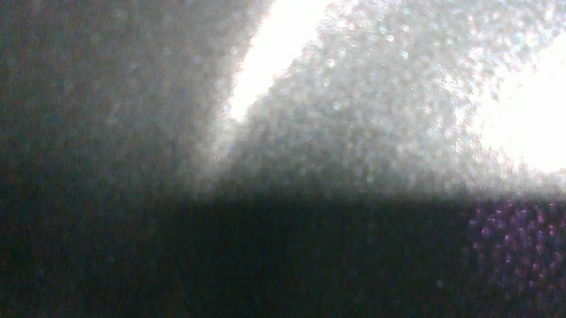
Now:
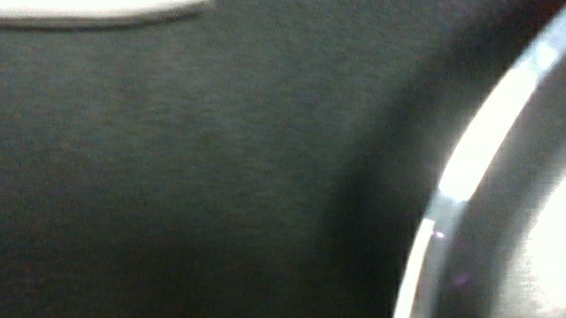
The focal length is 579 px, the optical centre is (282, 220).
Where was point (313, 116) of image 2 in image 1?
out of view
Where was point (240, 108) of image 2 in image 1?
out of view
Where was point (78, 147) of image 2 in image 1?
out of view
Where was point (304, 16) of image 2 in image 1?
out of view
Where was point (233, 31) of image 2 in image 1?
out of view
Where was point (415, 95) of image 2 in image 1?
out of view
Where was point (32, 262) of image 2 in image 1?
out of view
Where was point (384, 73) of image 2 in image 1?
out of view
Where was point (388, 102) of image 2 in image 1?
out of view
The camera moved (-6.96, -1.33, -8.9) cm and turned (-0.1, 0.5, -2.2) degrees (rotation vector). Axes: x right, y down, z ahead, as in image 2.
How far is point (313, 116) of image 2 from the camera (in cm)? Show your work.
Match in image 1: out of view, so can't triangulate
Estimated depth: about 15.6 cm
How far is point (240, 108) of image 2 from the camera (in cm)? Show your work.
Match in image 1: out of view, so can't triangulate
Estimated depth: about 15.6 cm
